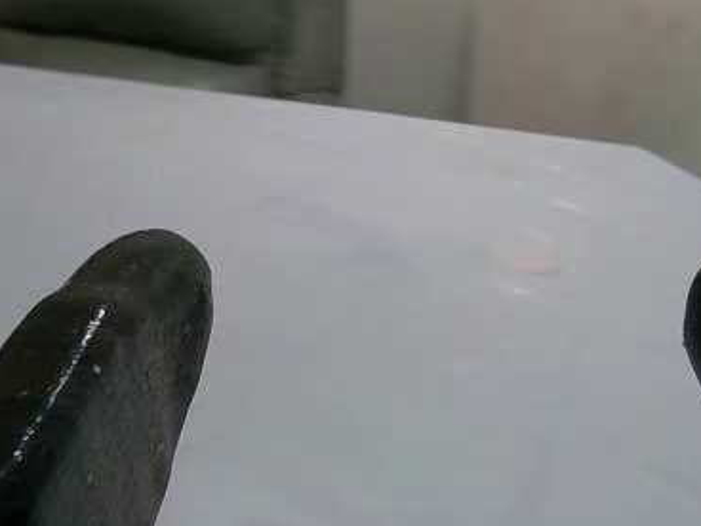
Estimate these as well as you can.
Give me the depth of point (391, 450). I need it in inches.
The depth is 11.0 inches.
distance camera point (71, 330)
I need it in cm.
That's 7.3 centimetres.
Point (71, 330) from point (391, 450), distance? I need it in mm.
About 219 millimetres apart.
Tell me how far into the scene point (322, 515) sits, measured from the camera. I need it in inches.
The depth is 9.6 inches.
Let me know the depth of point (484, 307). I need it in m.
Depth: 0.413 metres.
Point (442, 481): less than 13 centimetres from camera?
no
